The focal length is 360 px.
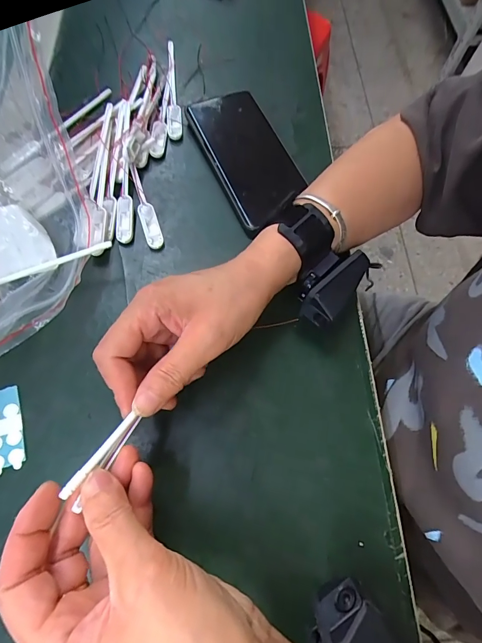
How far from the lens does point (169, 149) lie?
368 millimetres

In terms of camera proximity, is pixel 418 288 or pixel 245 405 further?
pixel 418 288

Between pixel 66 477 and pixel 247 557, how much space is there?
0.444ft

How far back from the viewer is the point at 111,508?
178mm

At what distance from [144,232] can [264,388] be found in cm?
17.3

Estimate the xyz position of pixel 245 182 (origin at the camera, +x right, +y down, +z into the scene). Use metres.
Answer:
(0.005, -0.130, 0.339)

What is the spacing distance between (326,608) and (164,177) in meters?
0.35

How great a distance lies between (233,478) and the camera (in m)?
0.26

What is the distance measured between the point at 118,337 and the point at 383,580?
232 mm

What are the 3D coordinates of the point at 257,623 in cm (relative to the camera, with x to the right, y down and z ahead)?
(0.8, 14.5, 17.4)

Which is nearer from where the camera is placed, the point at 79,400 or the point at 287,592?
the point at 287,592

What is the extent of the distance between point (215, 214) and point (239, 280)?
5.11 inches

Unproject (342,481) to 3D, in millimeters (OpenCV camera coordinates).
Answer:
(72, 114, 260)

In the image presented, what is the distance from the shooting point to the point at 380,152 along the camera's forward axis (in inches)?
11.91

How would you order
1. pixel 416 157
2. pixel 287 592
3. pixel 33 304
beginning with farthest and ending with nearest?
pixel 416 157
pixel 33 304
pixel 287 592

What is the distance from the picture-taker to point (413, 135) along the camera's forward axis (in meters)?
0.30

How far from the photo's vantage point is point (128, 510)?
18.0 centimetres

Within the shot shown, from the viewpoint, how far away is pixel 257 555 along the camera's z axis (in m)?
0.24

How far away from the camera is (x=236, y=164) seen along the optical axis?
34.9 cm

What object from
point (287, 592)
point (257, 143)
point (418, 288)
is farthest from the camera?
point (418, 288)

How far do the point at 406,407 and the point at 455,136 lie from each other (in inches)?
9.06

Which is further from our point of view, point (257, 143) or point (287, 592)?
point (257, 143)

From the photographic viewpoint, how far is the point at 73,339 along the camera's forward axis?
0.29 meters
